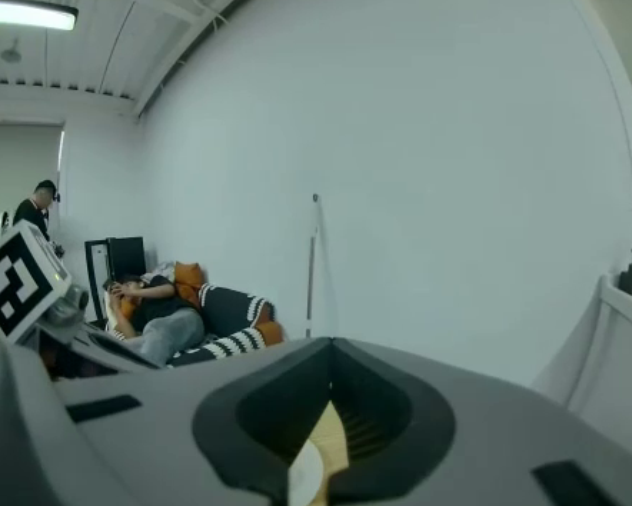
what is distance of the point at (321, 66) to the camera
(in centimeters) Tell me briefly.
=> The depth of the point at (321, 66) is 71.6cm.
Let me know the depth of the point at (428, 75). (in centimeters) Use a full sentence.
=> Looking through the camera, the point at (428, 75) is about 51.0cm away.
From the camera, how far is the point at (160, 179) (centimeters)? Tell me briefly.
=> The depth at the point at (160, 179) is 180.0cm.
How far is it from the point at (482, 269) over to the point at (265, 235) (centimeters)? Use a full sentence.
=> distance from the point at (482, 269) to the point at (265, 235) is roughly 90.1cm
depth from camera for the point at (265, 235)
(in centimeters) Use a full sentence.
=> Seen from the camera, the point at (265, 235) lies at a depth of 103.5cm.
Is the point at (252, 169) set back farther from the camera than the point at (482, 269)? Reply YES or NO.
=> YES
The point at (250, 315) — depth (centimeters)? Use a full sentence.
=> The range from the camera to the point at (250, 315) is 106.7cm.
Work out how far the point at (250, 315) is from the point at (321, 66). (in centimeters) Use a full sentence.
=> distance from the point at (250, 315) to the point at (321, 66) is roughly 118.5cm
